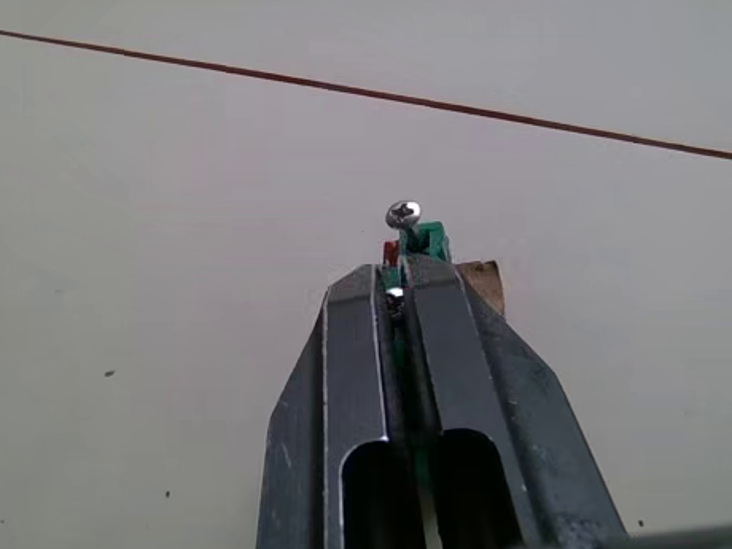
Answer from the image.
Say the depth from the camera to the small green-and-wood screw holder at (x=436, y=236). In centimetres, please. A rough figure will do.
11
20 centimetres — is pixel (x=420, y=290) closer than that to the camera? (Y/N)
Y.
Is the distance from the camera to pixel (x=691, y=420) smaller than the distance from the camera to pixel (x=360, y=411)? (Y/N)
N.
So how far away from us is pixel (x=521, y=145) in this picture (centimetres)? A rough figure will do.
14
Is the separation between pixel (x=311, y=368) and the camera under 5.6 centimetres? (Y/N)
N.
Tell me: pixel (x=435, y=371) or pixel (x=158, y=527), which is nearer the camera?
pixel (x=435, y=371)
